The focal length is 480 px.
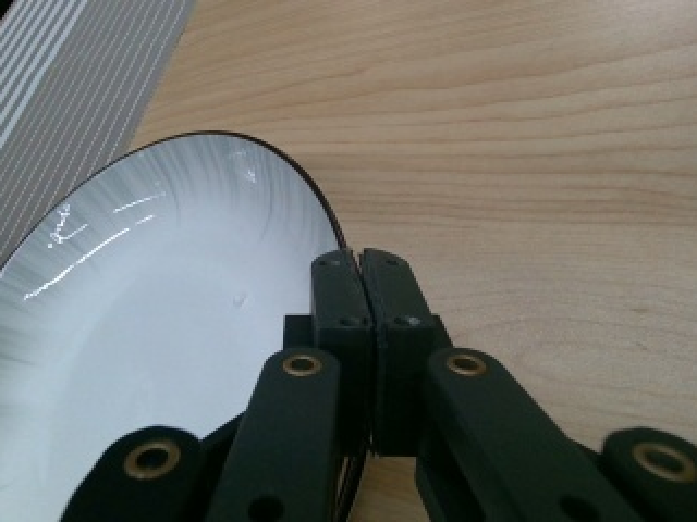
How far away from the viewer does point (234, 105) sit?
9.96 inches

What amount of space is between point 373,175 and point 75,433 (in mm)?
157

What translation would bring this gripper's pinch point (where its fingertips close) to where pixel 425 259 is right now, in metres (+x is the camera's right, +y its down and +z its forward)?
(0.026, -0.007, 0.057)

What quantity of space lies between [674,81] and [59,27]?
0.47 m

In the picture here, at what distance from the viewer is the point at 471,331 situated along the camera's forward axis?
152 mm

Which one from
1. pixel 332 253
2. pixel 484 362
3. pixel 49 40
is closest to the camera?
pixel 484 362

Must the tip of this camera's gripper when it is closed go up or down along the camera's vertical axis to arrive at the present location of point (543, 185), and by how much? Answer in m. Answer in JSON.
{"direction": "up", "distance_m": 0.032}

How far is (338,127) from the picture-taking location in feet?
0.70

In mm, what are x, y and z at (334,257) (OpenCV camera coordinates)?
(-3, -1, 102)

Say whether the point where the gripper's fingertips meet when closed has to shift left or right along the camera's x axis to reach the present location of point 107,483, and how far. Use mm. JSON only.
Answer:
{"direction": "left", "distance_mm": 27}

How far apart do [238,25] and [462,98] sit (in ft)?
0.55

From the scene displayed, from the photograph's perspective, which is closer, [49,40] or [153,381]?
[153,381]

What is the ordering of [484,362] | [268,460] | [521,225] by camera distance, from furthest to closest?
[521,225] > [484,362] > [268,460]

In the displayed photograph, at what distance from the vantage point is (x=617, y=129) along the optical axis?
0.540 ft

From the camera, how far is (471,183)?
6.94 inches

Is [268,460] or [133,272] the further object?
[133,272]

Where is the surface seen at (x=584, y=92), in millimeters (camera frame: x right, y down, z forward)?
(85, -61, 176)

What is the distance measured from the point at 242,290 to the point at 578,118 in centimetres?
13.3

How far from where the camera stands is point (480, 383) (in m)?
0.07

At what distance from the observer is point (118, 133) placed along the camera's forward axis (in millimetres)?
286

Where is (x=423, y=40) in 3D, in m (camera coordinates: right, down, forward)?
(0.034, -0.101, 0.219)

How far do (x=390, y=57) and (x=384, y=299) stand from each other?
0.17 metres

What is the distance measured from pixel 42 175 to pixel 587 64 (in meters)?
0.32

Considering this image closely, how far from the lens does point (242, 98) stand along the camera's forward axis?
0.25 m

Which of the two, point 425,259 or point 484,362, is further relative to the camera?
point 425,259

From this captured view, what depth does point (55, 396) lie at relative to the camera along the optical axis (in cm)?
18.4

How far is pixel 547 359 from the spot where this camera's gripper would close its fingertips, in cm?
6.7
